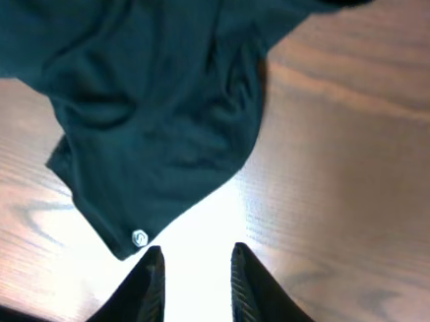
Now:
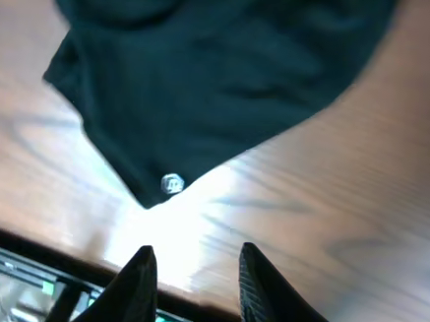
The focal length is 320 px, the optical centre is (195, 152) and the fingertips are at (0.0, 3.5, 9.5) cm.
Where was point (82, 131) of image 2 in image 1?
[77, 209]
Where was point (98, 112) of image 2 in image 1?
[84, 186]
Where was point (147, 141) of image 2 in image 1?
[119, 205]
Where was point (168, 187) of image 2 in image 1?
[138, 241]
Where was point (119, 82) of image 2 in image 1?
[98, 165]
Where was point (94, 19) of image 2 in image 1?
[80, 124]
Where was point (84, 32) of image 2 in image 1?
[73, 133]
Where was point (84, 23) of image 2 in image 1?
[73, 127]
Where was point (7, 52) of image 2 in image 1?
[25, 159]
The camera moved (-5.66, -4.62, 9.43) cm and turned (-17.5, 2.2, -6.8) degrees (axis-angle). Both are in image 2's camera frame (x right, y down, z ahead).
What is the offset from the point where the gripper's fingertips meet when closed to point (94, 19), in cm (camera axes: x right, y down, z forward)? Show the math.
Same point in image 1: (80, 124)
Lens distortion: small
Corrected for the turn = (80, 124) rotated by (17.5, -2.2, 6.8) degrees = (66, 2)
Shift in x = 66 − 94 = -28 px
Pixels from centre = 66 − 195 = -129 px
Depth = (focal length × move right − pixels from centre × move ahead) ÷ shift = (320 × (-5.66) − (-129) × 9.43) ÷ (-28) = (-1811.2 − (-1216.47)) ÷ (-28) = -594.73 ÷ (-28) = 21.2 cm
Right of the camera = (x − centre x) × depth ÷ focal length = (94 − 195) × 21.2 ÷ 320 = -6.7 cm
Down from the camera = (y − centre y) × depth ÷ focal length = (19 − 152) × 21.2 ÷ 320 = -8.8 cm
Offset = (right, down, depth) − fingertips = (-6.7, -8.8, 21.2) − (0.0, 3.5, 9.5) = (-6.7, -12.3, 11.7) cm
Would the fingertips close on that exact spot? no
